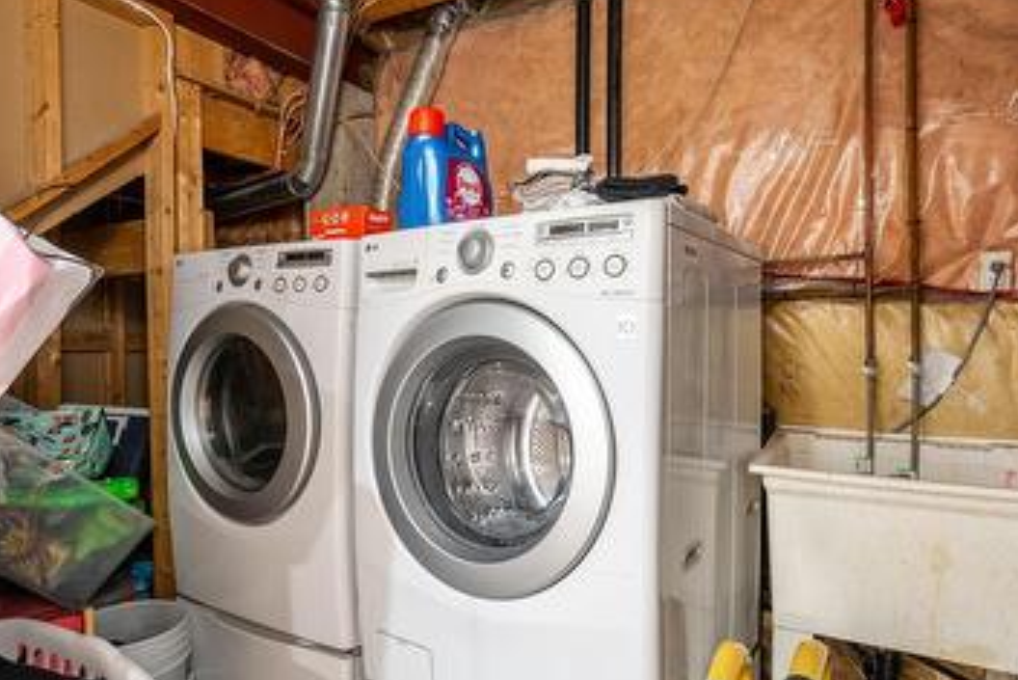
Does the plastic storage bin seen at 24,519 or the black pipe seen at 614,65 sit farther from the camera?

black pipe

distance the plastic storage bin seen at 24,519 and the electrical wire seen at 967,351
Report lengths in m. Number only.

1.830

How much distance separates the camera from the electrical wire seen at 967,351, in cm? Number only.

159.0

